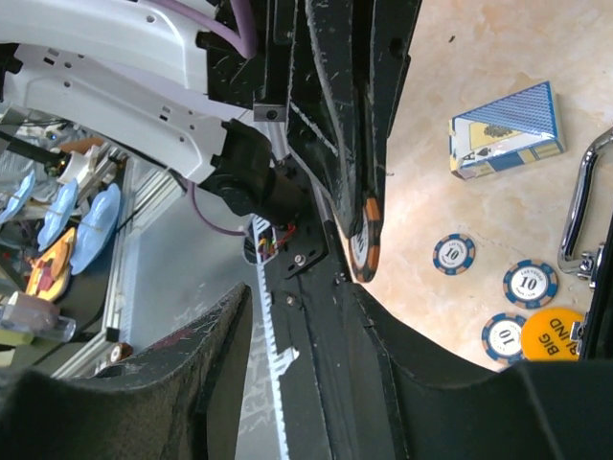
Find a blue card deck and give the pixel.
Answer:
[505, 130]

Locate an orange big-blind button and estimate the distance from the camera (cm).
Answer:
(554, 333), 29.2 cm

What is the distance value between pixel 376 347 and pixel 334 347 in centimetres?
35.4

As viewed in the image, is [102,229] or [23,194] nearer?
[23,194]

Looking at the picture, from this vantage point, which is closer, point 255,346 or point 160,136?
point 160,136

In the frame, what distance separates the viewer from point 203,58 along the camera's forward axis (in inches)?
11.67

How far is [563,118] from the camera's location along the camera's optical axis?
0.355 meters

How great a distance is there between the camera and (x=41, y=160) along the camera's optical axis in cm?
116.6

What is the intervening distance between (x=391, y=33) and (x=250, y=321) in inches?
5.11

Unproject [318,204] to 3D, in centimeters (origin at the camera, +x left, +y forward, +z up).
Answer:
(-1.6, 53.6, 3.3)

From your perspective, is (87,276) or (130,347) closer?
(130,347)

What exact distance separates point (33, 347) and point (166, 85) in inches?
40.13

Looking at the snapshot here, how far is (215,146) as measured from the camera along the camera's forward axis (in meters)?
0.439

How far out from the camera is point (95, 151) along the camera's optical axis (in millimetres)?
1276

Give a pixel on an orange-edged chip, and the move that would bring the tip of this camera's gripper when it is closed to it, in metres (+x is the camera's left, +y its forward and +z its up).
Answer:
(367, 245), offset (-0.026, 0.015, 0.015)

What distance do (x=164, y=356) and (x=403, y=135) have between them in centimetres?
44.6

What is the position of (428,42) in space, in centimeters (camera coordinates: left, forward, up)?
(-15.3, 51.7, 23.5)

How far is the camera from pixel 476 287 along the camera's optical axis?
1.156 ft

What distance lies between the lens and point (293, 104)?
0.209 m

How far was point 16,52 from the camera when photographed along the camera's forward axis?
34.4 cm
